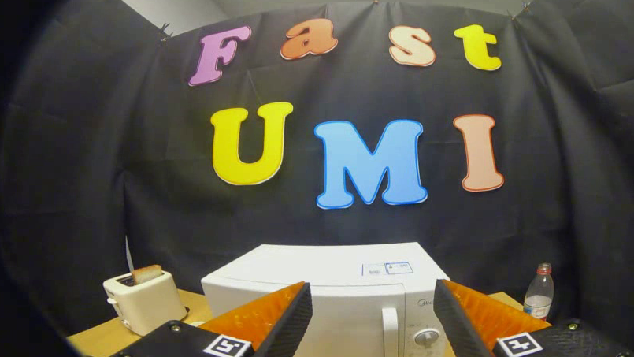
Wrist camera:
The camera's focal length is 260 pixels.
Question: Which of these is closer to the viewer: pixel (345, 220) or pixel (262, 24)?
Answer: Pixel (345, 220).

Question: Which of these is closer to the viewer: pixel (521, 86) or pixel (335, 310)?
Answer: Pixel (335, 310).

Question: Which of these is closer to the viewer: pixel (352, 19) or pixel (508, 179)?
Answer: Pixel (508, 179).

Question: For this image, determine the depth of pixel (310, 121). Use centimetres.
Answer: About 81 cm.

